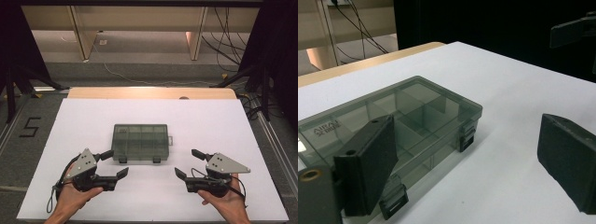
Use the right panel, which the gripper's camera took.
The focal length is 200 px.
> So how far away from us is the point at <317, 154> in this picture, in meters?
0.198
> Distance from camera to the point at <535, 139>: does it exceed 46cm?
No
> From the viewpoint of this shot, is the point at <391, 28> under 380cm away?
Yes
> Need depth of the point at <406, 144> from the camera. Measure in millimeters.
254
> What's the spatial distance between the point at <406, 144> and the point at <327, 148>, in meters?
0.085
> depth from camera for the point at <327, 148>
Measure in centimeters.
20.5
